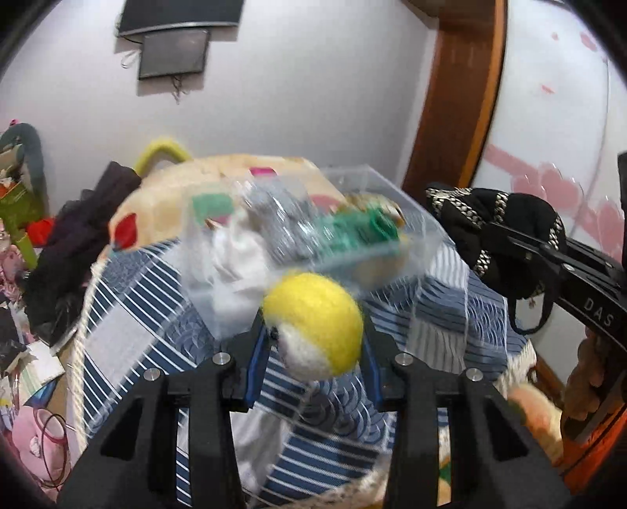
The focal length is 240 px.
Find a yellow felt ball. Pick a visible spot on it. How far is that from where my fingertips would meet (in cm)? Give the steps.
Where the fingertips would meet: pixel (313, 315), depth ≈ 13.1 cm
Yellow felt ball: pixel (316, 317), depth ≈ 8.5 cm
Forward = object depth − fingertip depth = 8.5 − 13.1 = -4.6 cm
Right of the fingertips ≈ 0.1 cm
Down from the fingertips ≈ -1.2 cm
Total distance = √(forward² + right² + down²) = √((-4.6)² + 0.1² + (-1.2)²) = 4.8 cm
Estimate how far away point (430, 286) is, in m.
0.28
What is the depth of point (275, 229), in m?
0.20
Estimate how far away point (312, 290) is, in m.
0.09
